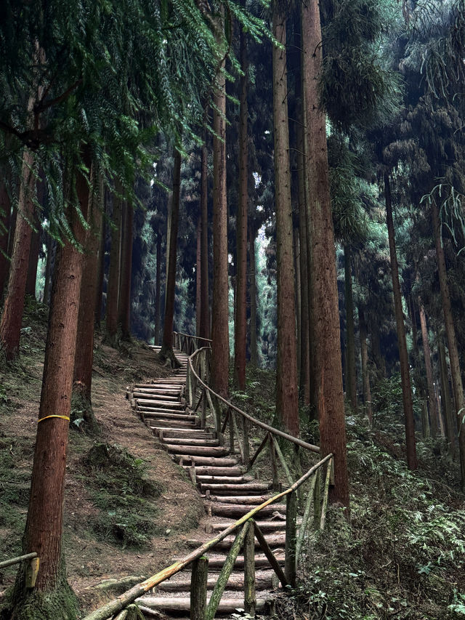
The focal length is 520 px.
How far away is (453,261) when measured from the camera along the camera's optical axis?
18.0 meters

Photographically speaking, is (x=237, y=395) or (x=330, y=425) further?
(x=237, y=395)

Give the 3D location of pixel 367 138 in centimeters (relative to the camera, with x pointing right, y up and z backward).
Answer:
(483, 614, -1845)

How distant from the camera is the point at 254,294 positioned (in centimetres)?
2495

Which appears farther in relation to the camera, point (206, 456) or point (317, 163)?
point (206, 456)

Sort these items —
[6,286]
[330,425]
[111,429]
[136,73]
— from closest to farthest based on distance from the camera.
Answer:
[136,73], [330,425], [111,429], [6,286]

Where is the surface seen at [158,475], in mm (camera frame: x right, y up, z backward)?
(-1259, -2827, -8789)

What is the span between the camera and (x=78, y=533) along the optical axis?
625 cm

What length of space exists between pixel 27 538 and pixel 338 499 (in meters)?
4.37

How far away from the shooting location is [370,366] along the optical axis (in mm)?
29875

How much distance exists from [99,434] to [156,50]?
7344 millimetres

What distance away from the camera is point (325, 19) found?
14.5 m

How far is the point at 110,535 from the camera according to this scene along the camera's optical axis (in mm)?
6500

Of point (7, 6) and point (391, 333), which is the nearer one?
point (7, 6)

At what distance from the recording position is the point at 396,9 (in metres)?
14.9

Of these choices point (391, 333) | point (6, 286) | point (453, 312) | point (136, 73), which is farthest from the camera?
point (391, 333)

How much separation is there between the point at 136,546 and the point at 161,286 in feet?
108

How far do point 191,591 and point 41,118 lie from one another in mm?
3866

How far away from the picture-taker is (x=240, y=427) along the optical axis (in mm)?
13477

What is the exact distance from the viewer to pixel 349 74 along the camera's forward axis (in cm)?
1076

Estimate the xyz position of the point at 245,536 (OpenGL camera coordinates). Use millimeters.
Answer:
(110, -1961, -4469)

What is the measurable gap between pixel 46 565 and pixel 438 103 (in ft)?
61.0

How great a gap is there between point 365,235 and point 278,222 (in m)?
3.83
